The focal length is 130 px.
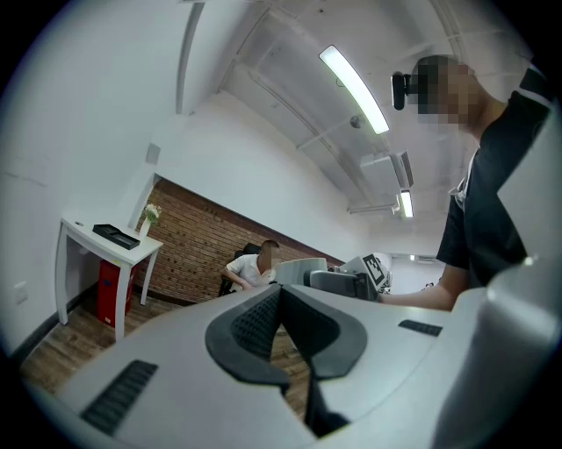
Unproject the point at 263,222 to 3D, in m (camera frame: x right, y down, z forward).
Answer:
(-0.227, -0.011, 1.813)

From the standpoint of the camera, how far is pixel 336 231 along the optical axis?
2.816 m

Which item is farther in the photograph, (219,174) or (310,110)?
(310,110)

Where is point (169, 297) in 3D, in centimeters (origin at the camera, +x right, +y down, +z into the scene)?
(-133.8, 90.1, 119.2)

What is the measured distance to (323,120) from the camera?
1.731 meters

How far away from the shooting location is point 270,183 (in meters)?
1.881

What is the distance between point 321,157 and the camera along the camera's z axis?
2.278 m

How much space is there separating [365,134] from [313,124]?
850 millimetres

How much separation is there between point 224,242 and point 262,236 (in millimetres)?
553

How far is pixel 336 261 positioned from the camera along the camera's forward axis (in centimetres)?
289.2

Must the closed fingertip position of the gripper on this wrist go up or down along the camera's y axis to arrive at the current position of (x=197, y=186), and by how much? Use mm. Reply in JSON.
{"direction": "up", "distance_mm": 472}

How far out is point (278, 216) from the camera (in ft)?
6.408

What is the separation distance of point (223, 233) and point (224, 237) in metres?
0.047

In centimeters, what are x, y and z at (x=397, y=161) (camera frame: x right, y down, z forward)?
(205.6, -108.2, 176.4)

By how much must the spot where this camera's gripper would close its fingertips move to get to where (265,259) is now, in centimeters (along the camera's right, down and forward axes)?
(-13.2, 25.1, 97.9)

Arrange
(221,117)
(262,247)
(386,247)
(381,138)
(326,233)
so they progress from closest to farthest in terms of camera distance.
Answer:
1. (262,247)
2. (221,117)
3. (381,138)
4. (326,233)
5. (386,247)

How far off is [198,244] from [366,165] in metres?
2.581

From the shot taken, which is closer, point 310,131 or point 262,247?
point 262,247

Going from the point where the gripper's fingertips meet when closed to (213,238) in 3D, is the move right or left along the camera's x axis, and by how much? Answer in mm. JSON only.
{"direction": "left", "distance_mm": 841}

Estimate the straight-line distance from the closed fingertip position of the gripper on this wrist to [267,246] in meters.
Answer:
1.021

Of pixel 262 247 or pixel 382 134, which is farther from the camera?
pixel 382 134

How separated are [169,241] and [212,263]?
0.579 meters

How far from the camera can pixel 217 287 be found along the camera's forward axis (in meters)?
1.546

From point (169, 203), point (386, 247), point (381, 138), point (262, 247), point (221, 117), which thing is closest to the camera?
point (262, 247)

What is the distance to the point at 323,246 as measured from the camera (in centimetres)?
254.3

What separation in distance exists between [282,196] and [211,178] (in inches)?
40.46

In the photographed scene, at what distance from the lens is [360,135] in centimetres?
172.6
